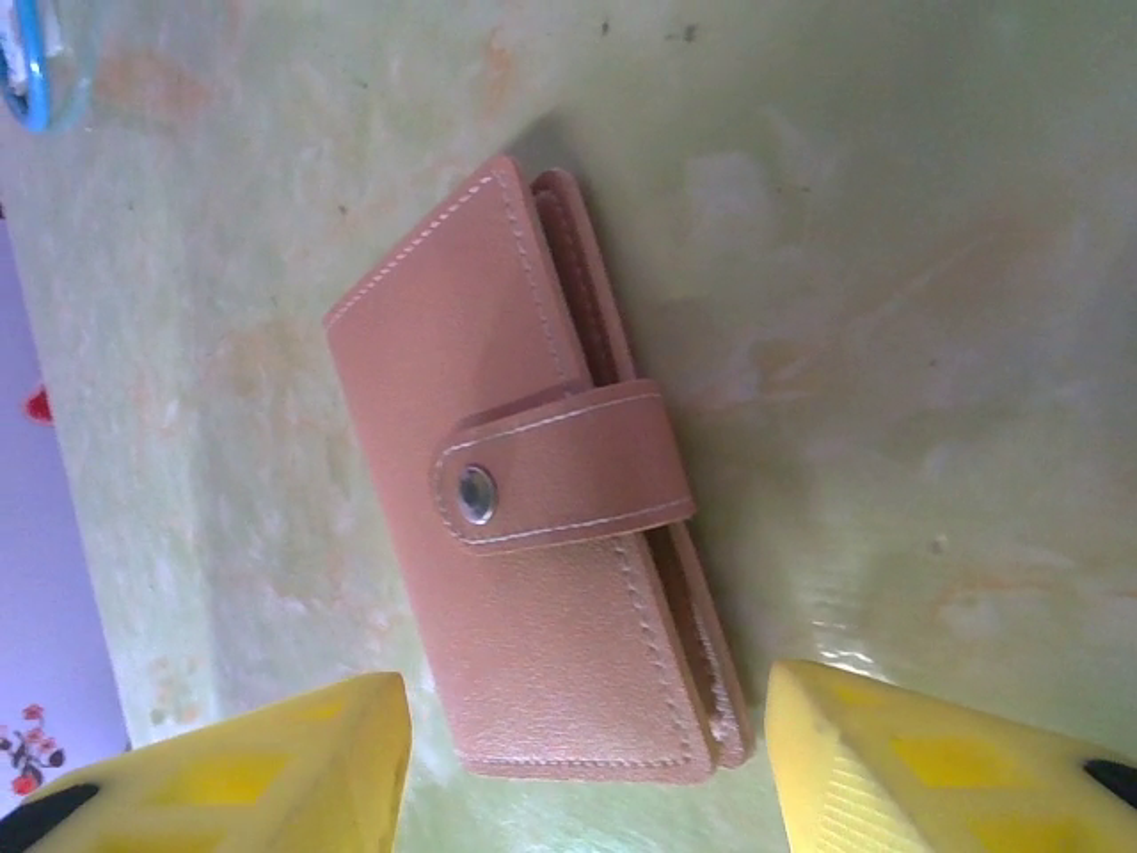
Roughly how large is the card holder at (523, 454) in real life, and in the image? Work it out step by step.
Actual size ~ 10.4 cm
Edge pixels: (442, 205), (625, 779)
Apparent size = sqrt((625 - 442)**2 + (779 - 205)**2) = 602 px
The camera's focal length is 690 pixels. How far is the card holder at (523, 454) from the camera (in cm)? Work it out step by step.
Distance = focal length * actual size / apparent size = 690 * 10.4 / 602 = 11.9 cm
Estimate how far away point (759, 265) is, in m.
0.099
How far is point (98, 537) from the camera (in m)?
0.472
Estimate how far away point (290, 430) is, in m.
0.222
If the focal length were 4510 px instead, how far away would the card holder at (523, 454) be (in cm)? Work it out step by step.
Distance = focal length * actual size / apparent size = 4510 * 10.4 / 602 = 77.9 cm
